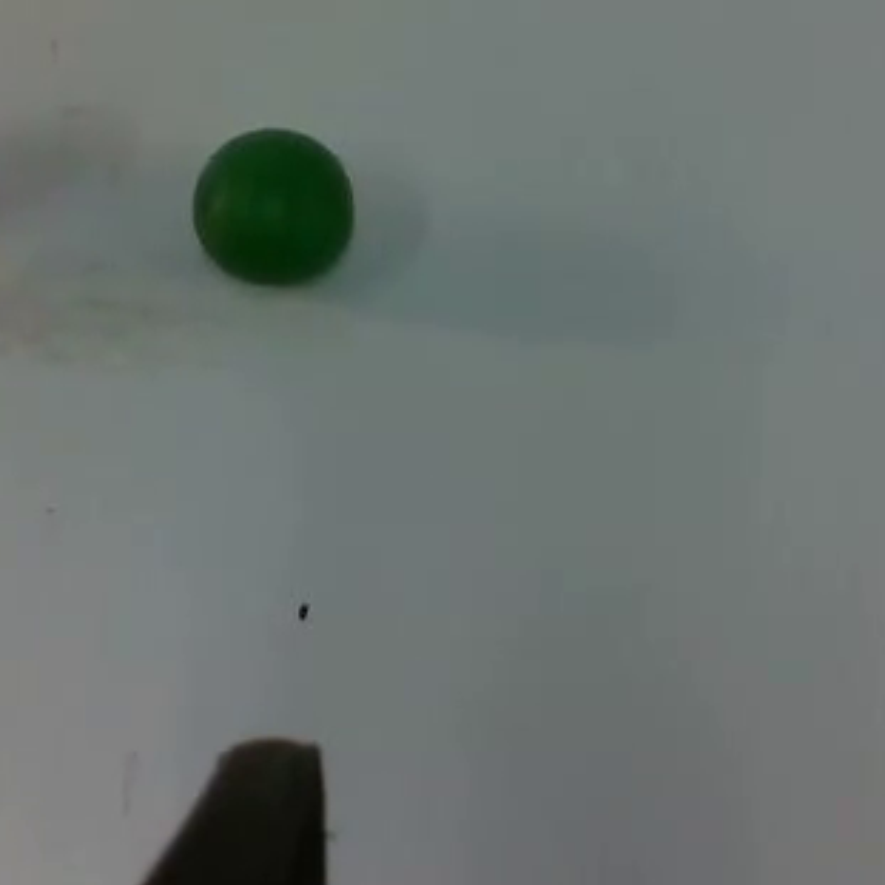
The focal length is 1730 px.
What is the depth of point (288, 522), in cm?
45.3
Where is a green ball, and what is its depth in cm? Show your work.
Pixel: (274, 197)
Opposite edges: (194, 206), (351, 206)
Apparent size = 351 - 194 = 157 px
Physical size: about 4.2 cm
Depth = focal length * physical size / apparent size = 1730 * 4.2 / 157 = 46.3 cm
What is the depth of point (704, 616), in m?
0.443
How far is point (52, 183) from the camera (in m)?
0.503
